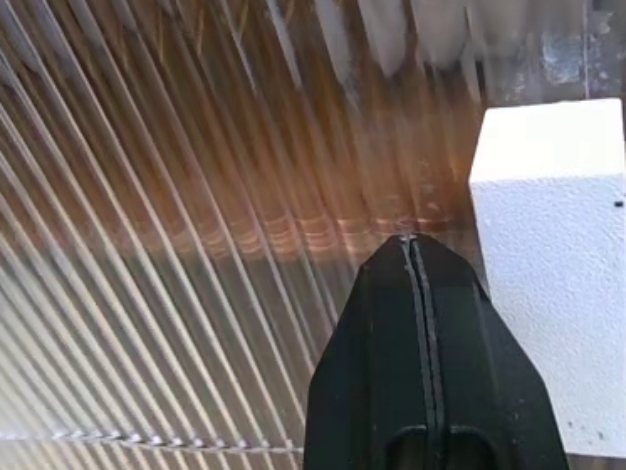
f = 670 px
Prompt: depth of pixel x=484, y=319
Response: About 3.5 inches.

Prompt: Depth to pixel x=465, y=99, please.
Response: About 3.5 inches.

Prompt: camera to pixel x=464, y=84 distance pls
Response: About 3.5 inches.

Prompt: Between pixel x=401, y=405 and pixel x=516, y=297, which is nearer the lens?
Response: Pixel x=401, y=405.

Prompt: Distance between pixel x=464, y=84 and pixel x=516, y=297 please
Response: About 1.3 inches.

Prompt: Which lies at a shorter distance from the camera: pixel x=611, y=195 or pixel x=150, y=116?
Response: Pixel x=611, y=195.

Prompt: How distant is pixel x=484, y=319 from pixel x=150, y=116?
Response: About 3.5 inches.

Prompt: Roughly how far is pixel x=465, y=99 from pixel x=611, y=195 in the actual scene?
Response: About 0.9 inches.

